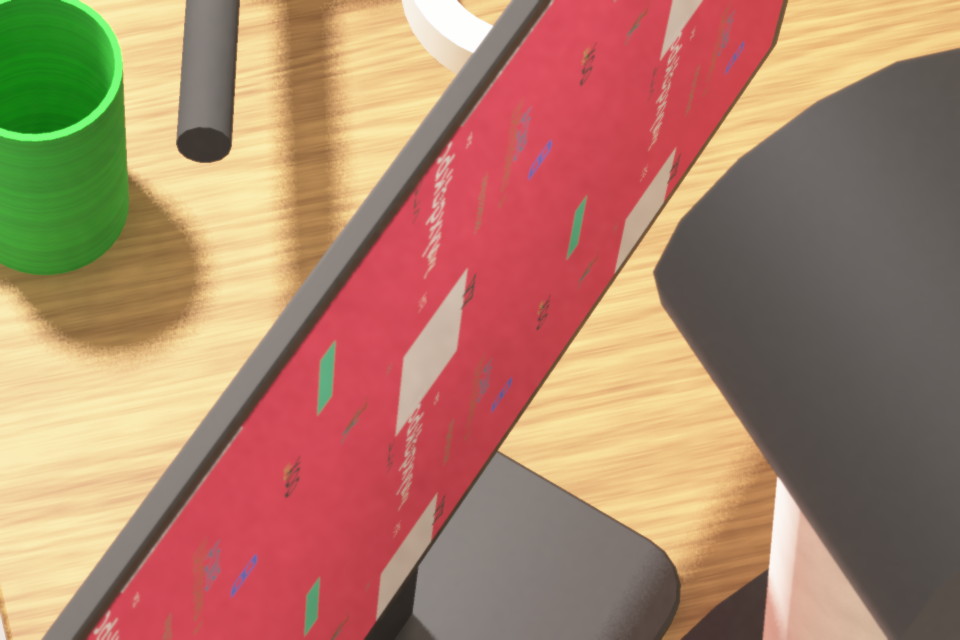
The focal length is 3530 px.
point column 375, row 267 depth from viewpoint: 1.02 meters.
point column 442, row 480 range from camera: 1.29 meters.
measured distance point column 40, row 154 to point column 375, row 267: 0.42 meters.
point column 468, row 41 depth: 1.55 meters.
point column 247, row 613/point column 510, row 598 farther from lens: Point column 510, row 598.
